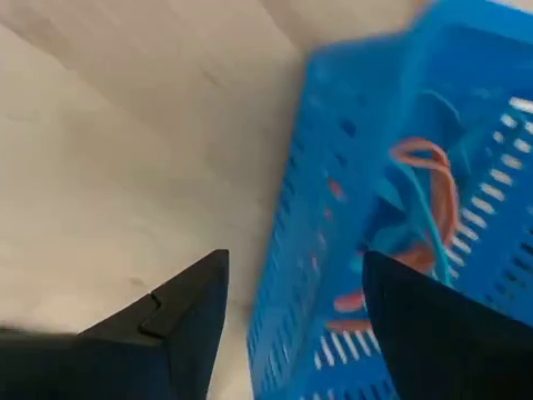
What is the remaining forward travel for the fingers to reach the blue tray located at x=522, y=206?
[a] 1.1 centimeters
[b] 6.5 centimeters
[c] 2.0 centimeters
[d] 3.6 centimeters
[d]
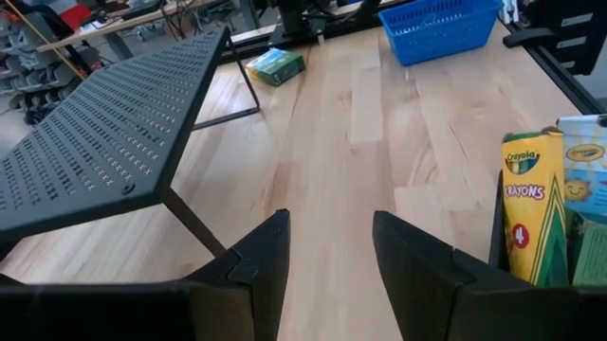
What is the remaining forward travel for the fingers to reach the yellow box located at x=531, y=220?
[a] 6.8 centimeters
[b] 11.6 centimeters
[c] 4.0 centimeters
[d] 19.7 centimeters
[a]
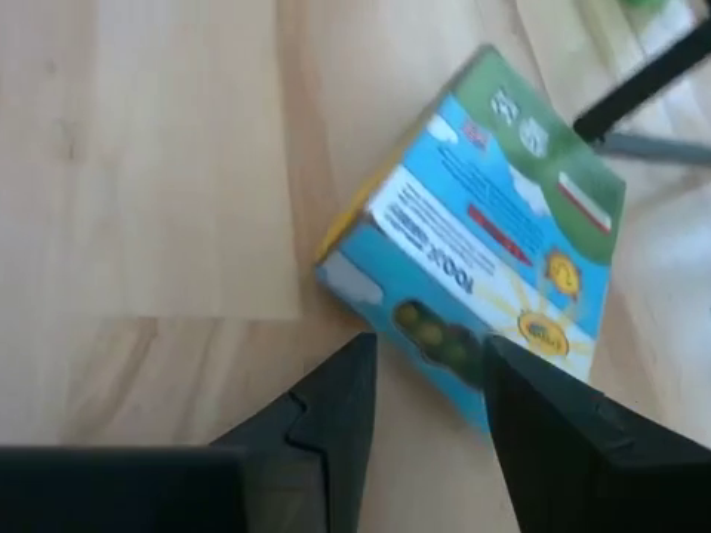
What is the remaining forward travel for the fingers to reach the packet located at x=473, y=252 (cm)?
0.5 centimeters
